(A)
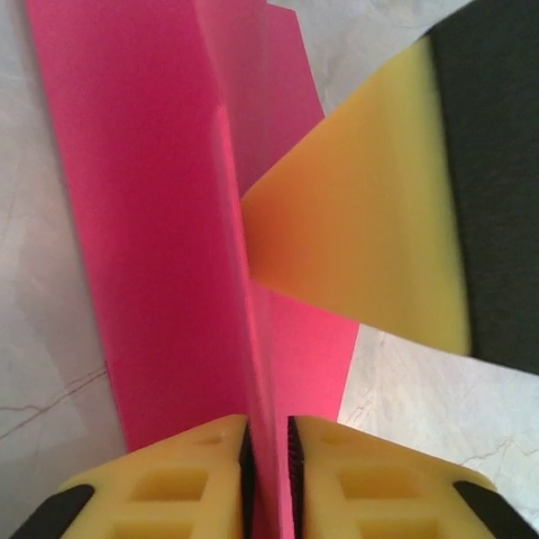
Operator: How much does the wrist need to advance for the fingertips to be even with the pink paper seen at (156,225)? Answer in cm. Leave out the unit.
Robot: 2.2
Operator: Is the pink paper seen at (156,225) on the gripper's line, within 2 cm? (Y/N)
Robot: N
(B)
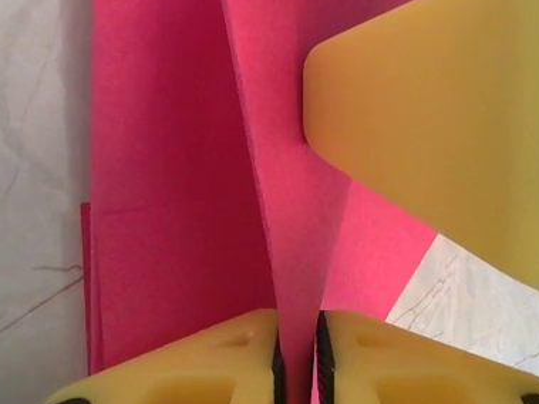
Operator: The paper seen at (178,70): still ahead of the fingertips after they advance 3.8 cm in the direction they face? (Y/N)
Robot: N
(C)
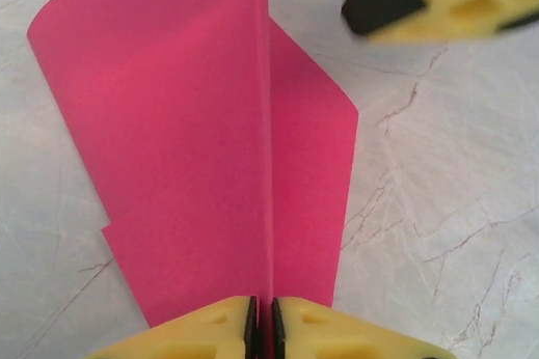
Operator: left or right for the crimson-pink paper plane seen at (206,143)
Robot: left
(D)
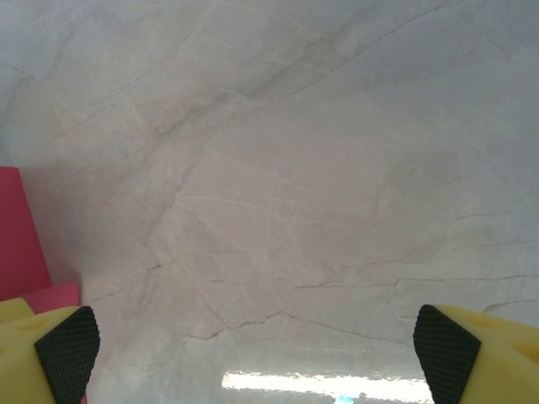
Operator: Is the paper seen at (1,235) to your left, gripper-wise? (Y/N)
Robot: Y
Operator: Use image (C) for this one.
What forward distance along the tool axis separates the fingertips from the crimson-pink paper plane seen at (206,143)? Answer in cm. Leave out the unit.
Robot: 6.1
